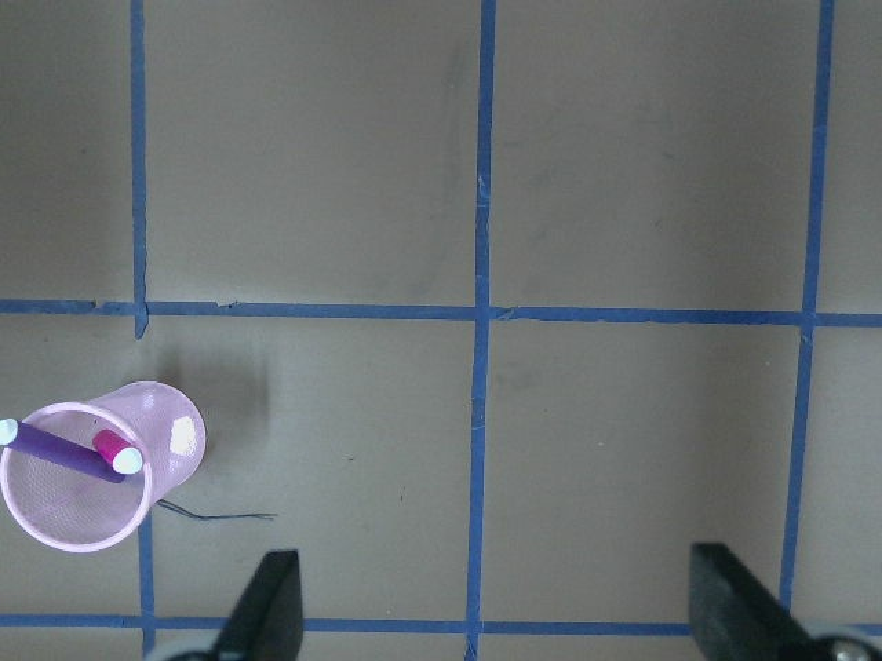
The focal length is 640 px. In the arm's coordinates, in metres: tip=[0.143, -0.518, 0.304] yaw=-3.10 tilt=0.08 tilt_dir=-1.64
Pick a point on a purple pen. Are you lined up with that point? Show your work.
Purple pen: at (22, 437)
Spot straight below the gripper: (458, 395)
Error right in the image ~ -0.235 m
Error up in the image ~ 0.000 m
Image right, in the arm's axes = (cos(yaw), sin(yaw)) = (cos(-3.10), sin(-3.10)) = (-0.999, -0.042)
Image up, in the arm's axes = (-sin(yaw), cos(yaw)) = (0.042, -0.999)
Move = error right * image right + error up * image up = -0.235 * (-0.999, -0.042) + 0.000 * (0.042, -0.999) = (0.235, 0.010) m
New position = tip + move = (0.143, -0.518) + (0.235, 0.010) = (0.378, -0.508) m
Distance to move = sqrt(0.235**2 + 0.010**2) = 0.235 m
Lined up (within 0.02 m)? 0.235 >= 0.02, so no
